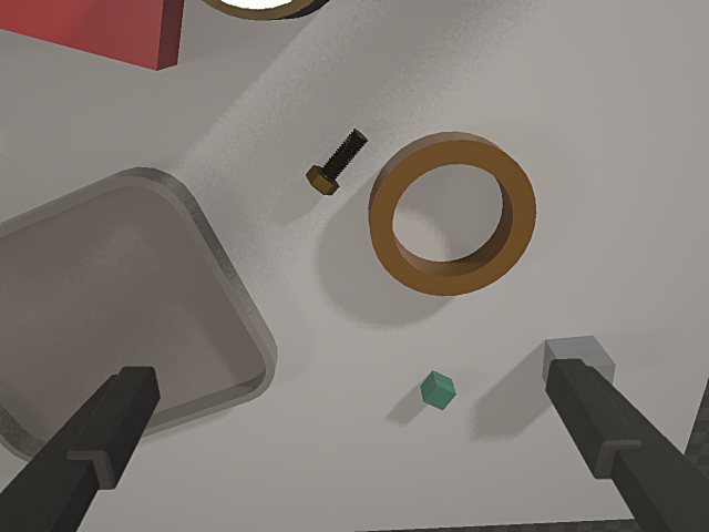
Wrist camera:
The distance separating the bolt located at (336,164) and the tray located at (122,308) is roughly 190 mm.
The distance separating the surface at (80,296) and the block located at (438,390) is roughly 270 mm.
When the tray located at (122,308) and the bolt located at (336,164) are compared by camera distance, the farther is the tray.
